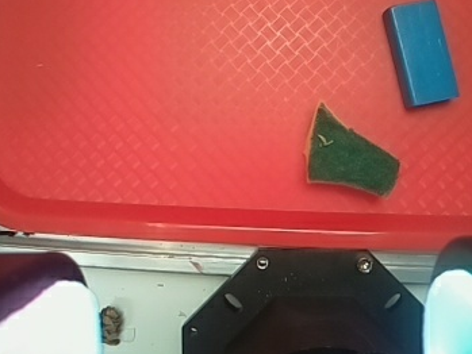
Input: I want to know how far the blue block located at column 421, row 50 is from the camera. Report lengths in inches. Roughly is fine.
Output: 10 inches or so.
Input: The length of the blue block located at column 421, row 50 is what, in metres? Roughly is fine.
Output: Around 0.06 metres, longest side.
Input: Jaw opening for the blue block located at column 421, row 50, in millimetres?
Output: I'd estimate 32 millimetres.
